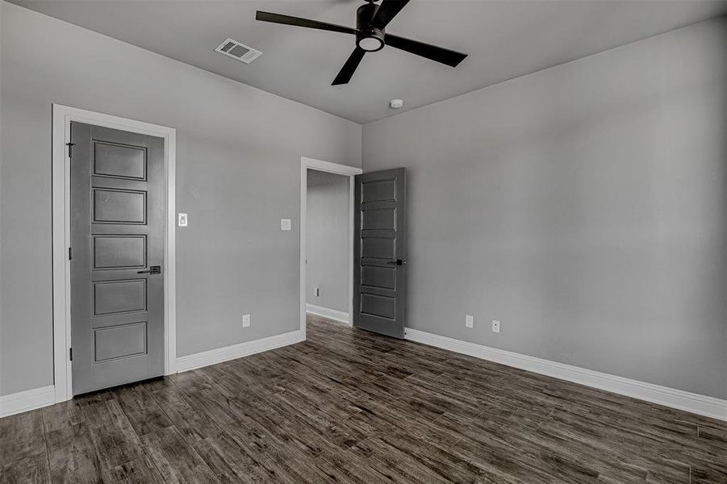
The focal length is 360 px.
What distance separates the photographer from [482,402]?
284cm

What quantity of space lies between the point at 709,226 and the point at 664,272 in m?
0.45

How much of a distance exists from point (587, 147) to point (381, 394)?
2851 mm

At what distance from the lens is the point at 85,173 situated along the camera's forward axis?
9.40ft

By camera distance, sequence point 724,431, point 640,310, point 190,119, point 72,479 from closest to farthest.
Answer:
point 72,479 < point 724,431 < point 640,310 < point 190,119

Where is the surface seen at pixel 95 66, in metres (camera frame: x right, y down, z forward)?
(-2.22, -1.45, 2.94)

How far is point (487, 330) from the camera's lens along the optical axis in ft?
12.7

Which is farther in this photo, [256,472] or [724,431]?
[724,431]

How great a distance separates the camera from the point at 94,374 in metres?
2.92

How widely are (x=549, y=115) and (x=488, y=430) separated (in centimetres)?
288

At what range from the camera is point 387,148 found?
4.90 m

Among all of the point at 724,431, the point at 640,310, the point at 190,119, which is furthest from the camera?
the point at 190,119

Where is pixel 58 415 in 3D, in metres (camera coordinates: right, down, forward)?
(-2.20, 1.25, 2.56)

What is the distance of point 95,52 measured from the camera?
2938 mm

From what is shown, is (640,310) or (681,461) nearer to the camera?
(681,461)

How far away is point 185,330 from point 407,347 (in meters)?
2.44

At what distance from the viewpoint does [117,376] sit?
3.04m

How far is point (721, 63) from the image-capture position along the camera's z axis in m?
2.66

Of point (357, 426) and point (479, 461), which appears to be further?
point (357, 426)

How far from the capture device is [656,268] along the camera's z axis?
9.46ft

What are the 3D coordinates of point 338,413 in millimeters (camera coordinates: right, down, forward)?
(-186, 1276, 2643)

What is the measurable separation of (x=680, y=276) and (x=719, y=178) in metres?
0.77

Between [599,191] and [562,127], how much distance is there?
0.71m
